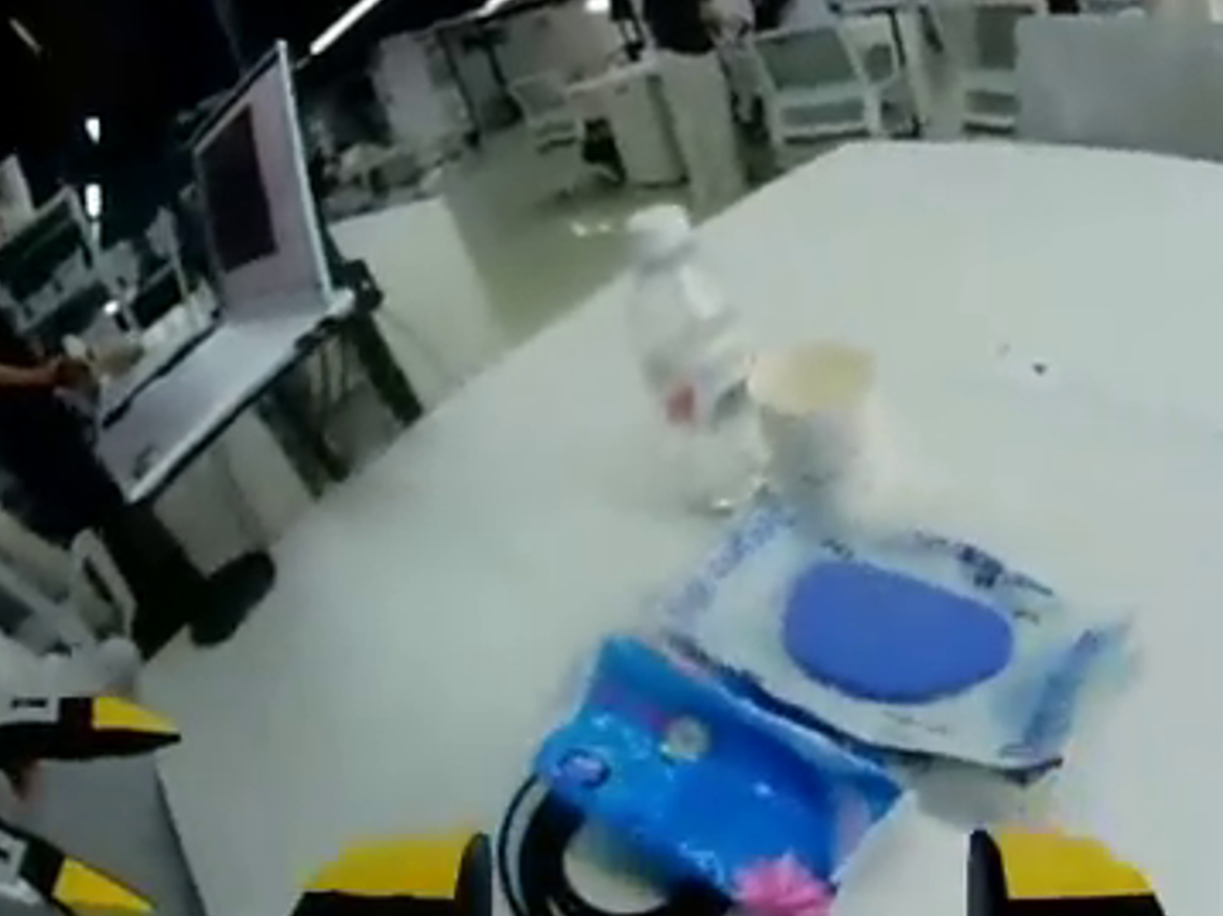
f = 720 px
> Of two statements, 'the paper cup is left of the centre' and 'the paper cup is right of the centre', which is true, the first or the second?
The second.
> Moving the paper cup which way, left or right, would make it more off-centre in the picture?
Right.
